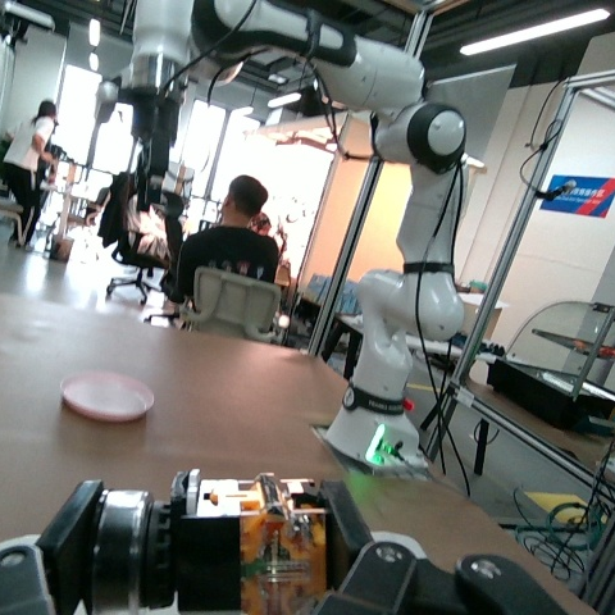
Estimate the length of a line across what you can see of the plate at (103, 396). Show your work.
Real size ~ 18.3 cm
Opposite edges: (63, 396), (153, 396)
Size in pixels = 153 - 63 = 90 px
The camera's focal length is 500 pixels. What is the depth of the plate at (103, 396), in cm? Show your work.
Depth = focal length * real size / size in pixels = 500 * 18.3 / 90 = 101.7 cm
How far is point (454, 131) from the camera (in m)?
0.807
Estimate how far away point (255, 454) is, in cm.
96.3
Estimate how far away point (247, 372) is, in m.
1.423
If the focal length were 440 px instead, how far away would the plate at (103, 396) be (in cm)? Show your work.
Depth = focal length * real size / size in pixels = 440 * 18.3 / 90 = 89.5 cm
